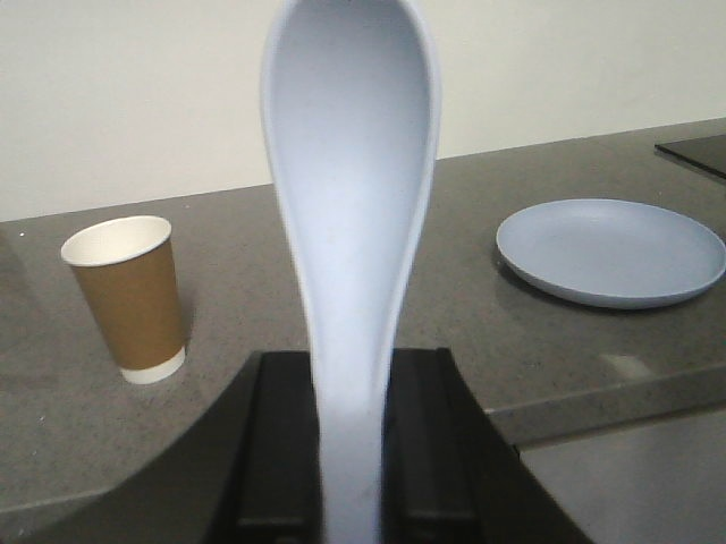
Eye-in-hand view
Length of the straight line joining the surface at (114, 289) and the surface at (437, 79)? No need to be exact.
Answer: About 0.41 m apart.
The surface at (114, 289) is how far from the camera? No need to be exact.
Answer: It's 0.46 m away.
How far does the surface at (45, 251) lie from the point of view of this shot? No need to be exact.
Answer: Maybe 0.79 m.
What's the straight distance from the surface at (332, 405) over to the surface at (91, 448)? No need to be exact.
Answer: Looks like 0.41 m.
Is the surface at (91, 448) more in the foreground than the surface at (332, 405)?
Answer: No.
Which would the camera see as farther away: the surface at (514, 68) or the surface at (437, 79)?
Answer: The surface at (514, 68) is more distant.
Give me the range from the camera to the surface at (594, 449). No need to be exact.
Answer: Roughly 0.49 m.
